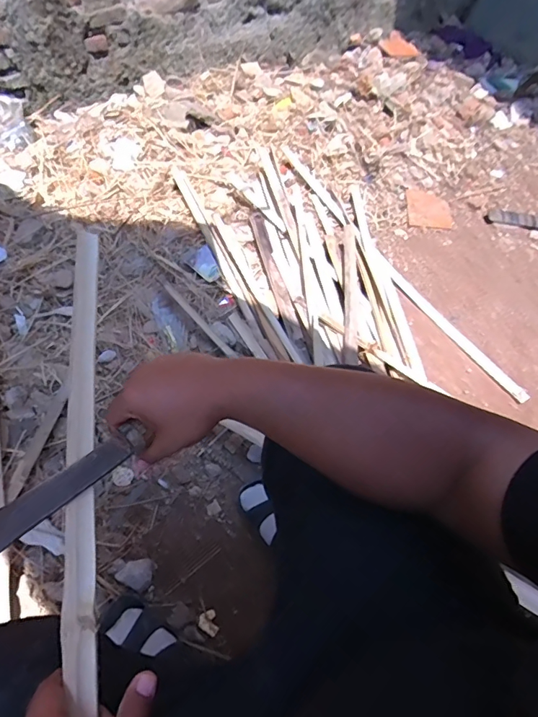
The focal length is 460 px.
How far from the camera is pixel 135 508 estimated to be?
0.817 m

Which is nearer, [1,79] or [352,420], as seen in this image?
[352,420]

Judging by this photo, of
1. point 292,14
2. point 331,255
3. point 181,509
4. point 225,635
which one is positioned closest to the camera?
point 225,635

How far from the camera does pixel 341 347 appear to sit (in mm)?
984

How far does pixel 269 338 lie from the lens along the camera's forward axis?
976mm

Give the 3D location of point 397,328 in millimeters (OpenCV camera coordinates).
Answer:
(292, -68, 1039)

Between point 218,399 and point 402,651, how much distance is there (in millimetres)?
247

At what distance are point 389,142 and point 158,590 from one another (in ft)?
4.589

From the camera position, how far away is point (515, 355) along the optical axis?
103.7 cm

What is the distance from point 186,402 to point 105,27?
147.8 centimetres

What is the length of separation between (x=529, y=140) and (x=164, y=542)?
5.484 ft

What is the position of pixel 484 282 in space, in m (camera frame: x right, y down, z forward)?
(0.543, -0.191, 1.149)

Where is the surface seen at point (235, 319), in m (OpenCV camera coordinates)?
(-0.073, -0.085, 0.993)

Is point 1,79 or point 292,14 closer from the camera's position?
point 1,79

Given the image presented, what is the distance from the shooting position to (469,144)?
59.36 inches

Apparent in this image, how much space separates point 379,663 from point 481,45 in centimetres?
242.5

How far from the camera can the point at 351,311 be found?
99.4 cm

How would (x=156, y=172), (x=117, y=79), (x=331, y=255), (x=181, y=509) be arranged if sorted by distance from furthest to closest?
(x=117, y=79), (x=156, y=172), (x=331, y=255), (x=181, y=509)

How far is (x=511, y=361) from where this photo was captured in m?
1.025

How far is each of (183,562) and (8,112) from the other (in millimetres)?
1364

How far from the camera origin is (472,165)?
144.9cm

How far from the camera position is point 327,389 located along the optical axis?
1.247ft

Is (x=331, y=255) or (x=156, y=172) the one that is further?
(x=156, y=172)
